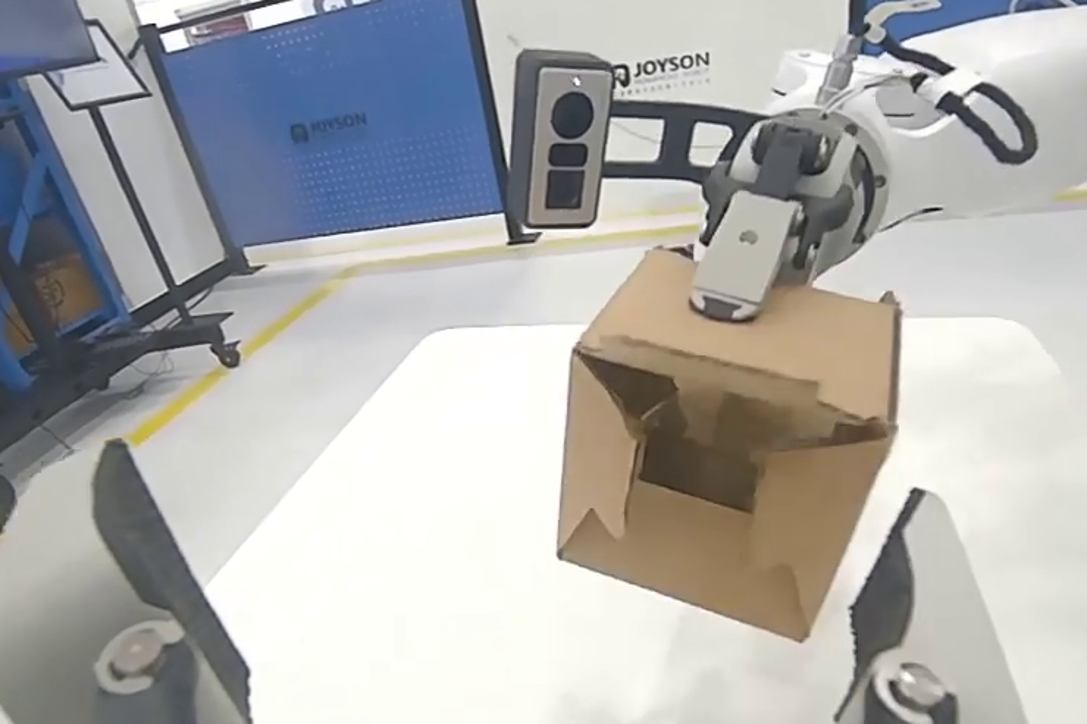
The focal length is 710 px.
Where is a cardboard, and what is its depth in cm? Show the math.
Position in the image: (721, 457)
Edges: (569, 410), (875, 474)
Span in the image = √((875 - 569)² + (474 - 410)²) = 313 px
Actual span ≈ 8.0 cm
Depth = focal length · actual span / span in the image = 710 · 8.0 / 313 = 18.1 cm
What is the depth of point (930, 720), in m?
0.078
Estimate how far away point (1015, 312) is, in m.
1.923
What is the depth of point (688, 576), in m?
0.213
